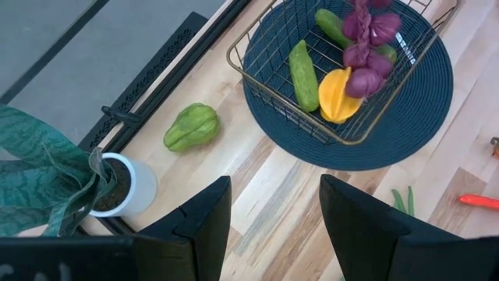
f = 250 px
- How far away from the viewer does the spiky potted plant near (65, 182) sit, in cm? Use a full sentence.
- In this image, the depth of the spiky potted plant near (65, 182) is roughly 30.0 centimetres.
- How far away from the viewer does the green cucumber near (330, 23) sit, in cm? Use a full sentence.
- In this image, the depth of the green cucumber near (330, 23) is roughly 46.2 centimetres.
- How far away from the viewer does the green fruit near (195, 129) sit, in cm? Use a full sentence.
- In this image, the depth of the green fruit near (195, 129) is roughly 41.1 centimetres.
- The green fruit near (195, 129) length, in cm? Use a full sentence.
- The longest measurement of the green fruit near (195, 129) is around 10.4 centimetres.
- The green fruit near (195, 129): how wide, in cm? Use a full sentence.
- For the green fruit near (195, 129), the width is 6.1 centimetres.
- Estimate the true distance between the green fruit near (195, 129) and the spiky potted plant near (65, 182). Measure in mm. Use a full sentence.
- distance from the green fruit near (195, 129) to the spiky potted plant near (65, 182) is roughly 186 millimetres
